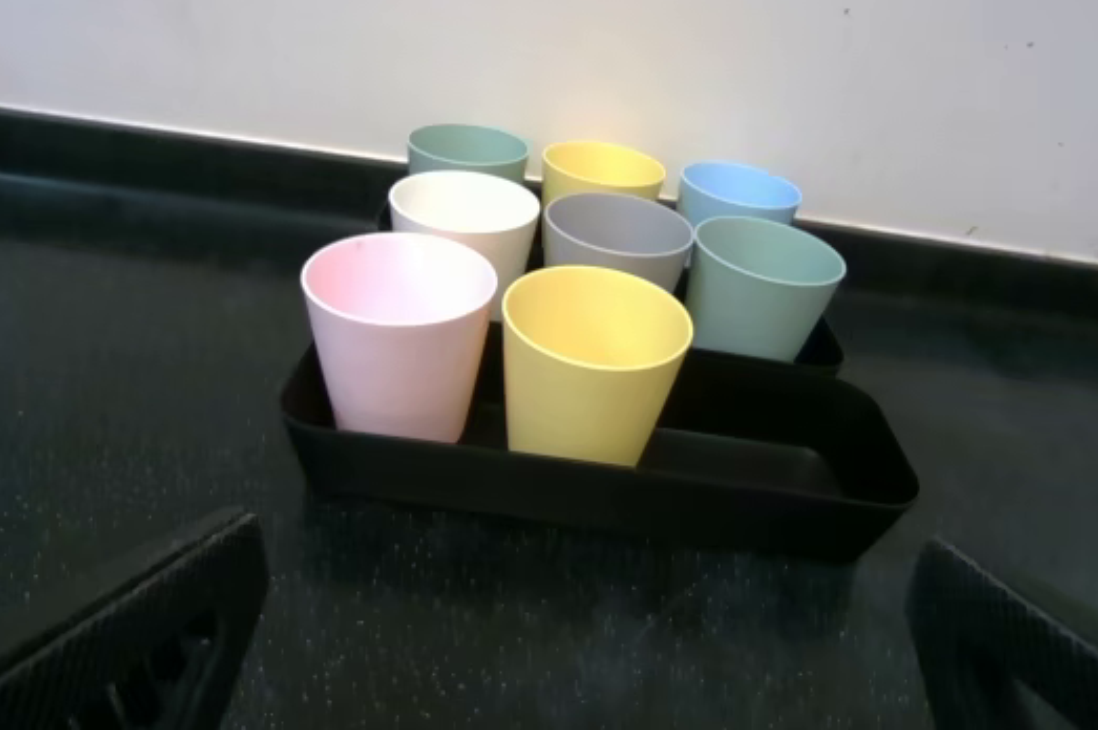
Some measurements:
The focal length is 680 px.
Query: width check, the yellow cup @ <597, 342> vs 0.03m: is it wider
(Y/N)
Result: Y.
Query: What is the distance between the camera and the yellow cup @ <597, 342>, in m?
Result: Roughly 0.324m from the viewpoint.
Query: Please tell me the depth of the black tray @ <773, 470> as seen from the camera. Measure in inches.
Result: The black tray @ <773, 470> sits about 13.6in away.
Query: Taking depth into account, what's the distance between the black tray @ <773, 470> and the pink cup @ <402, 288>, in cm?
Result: Straight line: 20.5cm.
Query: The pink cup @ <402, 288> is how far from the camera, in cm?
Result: Somewhere near 31.2cm.
